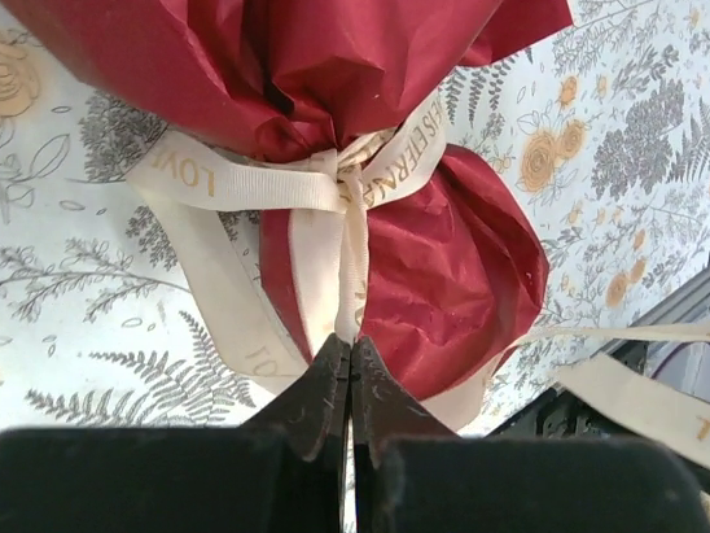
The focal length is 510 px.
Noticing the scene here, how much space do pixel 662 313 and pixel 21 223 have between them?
2.180ft

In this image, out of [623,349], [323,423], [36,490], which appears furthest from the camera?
[623,349]

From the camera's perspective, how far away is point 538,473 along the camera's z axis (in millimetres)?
32

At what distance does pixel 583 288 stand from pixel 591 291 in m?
0.017

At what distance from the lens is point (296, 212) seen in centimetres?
16.4

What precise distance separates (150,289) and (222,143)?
0.334ft

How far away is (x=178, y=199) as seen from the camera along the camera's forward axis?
0.180 metres

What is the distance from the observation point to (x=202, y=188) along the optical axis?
0.172 metres

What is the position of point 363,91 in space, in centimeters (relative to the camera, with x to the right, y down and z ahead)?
(0.2, -5.1, 14.9)

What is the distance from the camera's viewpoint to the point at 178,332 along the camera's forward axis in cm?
24.7

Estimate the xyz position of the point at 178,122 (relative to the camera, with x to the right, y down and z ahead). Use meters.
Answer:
(-0.053, -0.043, 0.152)

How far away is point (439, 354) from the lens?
247 millimetres

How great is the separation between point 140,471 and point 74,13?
132 mm

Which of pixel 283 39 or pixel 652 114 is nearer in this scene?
pixel 283 39

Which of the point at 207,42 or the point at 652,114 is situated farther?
the point at 652,114

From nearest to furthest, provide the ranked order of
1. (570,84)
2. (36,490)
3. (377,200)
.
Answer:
(36,490) → (377,200) → (570,84)

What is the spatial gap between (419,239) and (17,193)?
0.520 ft

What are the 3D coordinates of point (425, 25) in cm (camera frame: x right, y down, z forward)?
(2.0, -6.8, 14.2)

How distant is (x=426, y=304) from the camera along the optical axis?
238 mm

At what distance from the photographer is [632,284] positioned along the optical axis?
1.772 feet

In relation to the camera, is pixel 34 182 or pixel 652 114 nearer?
pixel 34 182

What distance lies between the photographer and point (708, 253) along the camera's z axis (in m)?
0.648

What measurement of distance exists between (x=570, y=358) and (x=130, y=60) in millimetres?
485
